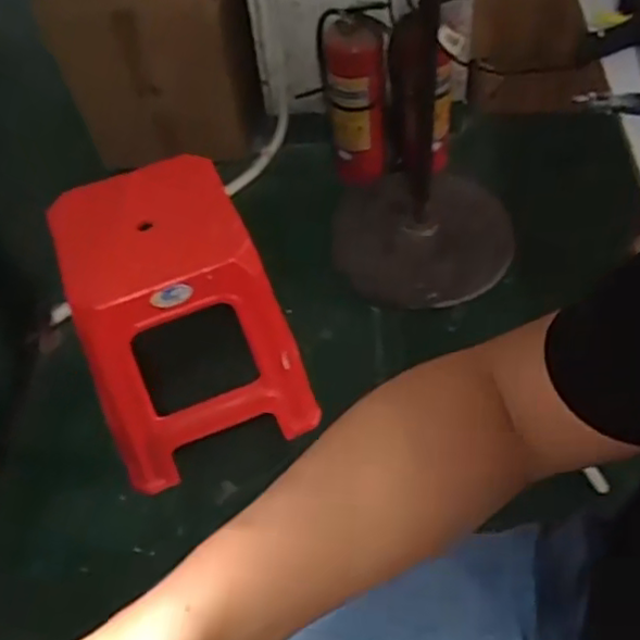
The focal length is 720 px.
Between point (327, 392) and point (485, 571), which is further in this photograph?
point (327, 392)

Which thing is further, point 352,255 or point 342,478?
point 352,255

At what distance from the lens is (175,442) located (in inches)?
49.83

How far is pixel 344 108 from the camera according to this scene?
5.493ft

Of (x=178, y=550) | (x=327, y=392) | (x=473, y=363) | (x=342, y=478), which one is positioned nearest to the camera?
(x=342, y=478)

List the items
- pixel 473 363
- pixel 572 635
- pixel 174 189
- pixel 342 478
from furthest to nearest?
pixel 174 189, pixel 572 635, pixel 473 363, pixel 342 478

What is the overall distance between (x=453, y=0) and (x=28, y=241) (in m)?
1.007

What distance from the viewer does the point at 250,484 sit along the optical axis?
135.5 cm

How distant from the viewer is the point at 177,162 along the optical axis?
3.735 ft

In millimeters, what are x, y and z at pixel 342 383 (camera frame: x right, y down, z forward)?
(46, 128, 1468)

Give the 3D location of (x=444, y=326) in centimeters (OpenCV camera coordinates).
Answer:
(26.7, 1.3, 154.3)

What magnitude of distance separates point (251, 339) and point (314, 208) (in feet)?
2.192

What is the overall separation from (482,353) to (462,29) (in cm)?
141.6

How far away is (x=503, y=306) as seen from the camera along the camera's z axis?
1.582 meters

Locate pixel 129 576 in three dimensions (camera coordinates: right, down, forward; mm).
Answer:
(-328, 442, 1251)

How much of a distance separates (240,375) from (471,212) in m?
0.586

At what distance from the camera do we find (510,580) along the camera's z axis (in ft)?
1.762

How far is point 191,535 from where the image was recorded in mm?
1295

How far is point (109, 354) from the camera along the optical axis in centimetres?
113.4

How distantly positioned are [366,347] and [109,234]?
61.3 cm

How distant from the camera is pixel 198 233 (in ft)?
3.591

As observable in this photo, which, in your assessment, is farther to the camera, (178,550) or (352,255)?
(352,255)

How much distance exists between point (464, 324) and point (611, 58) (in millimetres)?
732
